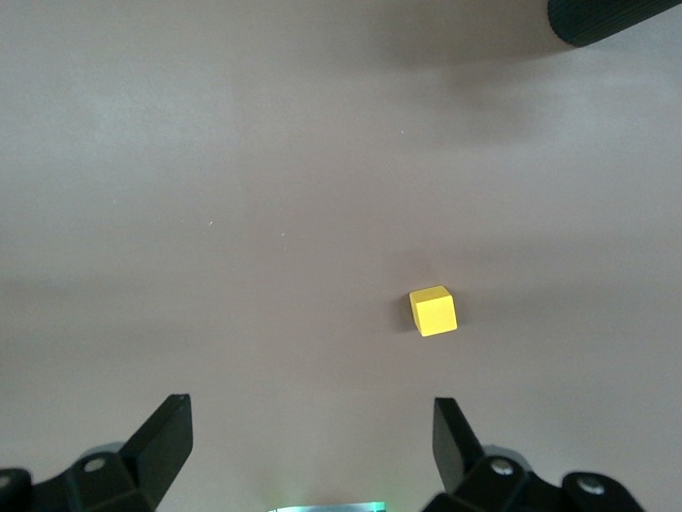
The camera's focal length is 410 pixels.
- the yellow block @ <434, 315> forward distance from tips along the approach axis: 15 in
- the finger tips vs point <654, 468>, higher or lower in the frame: higher
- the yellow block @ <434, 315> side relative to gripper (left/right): right
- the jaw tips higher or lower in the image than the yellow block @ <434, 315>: lower
